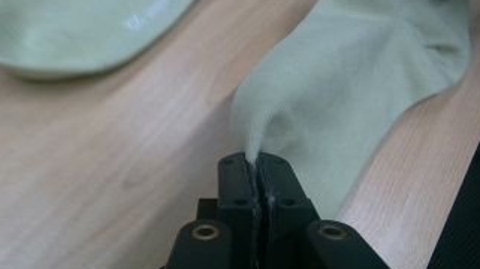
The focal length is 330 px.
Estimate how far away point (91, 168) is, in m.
0.142
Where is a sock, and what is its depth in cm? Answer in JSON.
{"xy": [374, 51], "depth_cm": 17.4}
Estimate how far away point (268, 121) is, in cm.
12.0
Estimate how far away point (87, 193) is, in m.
0.137
